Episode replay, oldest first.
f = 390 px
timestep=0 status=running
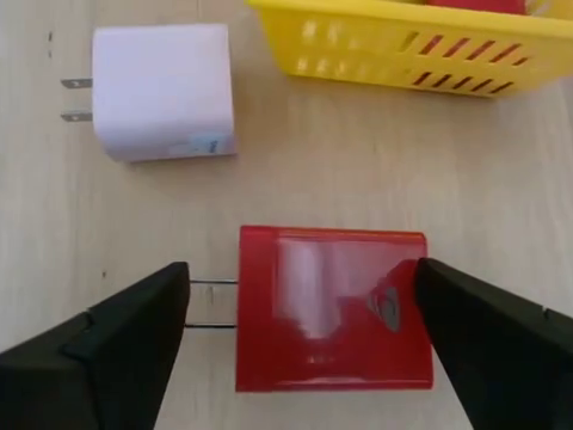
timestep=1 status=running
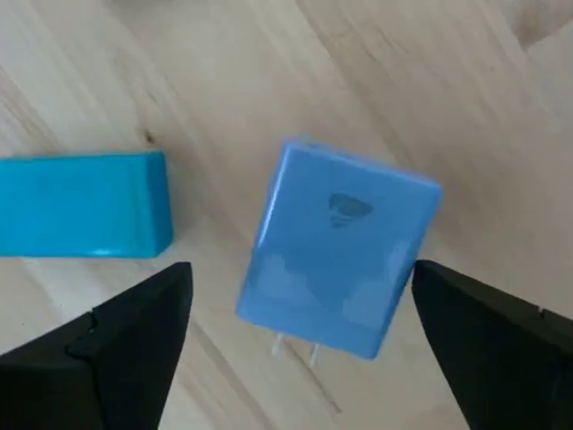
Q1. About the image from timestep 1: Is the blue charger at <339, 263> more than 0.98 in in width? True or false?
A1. true

